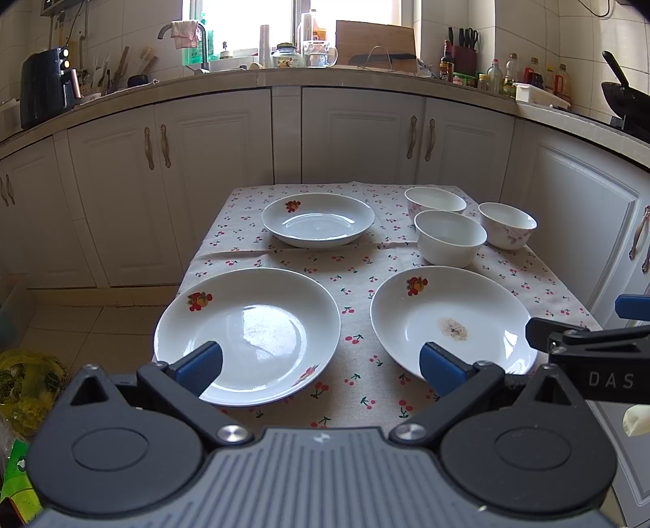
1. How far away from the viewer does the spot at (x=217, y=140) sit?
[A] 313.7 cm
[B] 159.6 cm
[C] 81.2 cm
[C] 81.2 cm
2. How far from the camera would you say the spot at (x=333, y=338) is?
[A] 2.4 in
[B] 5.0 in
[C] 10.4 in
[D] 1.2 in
[C] 10.4 in
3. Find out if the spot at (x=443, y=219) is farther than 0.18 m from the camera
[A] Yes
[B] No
[A] Yes
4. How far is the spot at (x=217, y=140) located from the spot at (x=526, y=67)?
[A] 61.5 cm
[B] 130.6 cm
[B] 130.6 cm
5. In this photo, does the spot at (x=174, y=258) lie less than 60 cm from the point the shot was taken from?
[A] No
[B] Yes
[A] No
